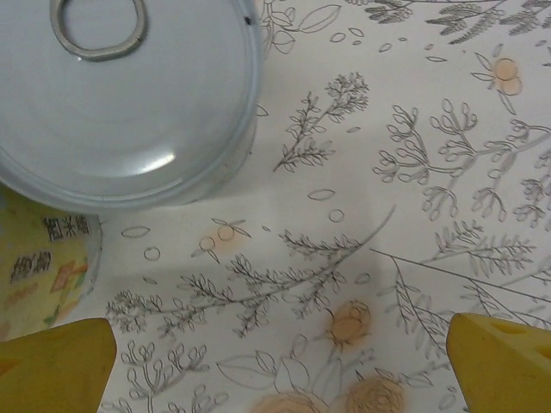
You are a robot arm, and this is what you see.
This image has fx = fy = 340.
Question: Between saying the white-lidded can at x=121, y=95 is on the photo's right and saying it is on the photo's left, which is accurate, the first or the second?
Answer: the second

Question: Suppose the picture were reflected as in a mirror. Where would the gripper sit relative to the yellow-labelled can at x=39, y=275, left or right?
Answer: left

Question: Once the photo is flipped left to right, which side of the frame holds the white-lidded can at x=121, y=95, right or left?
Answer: right

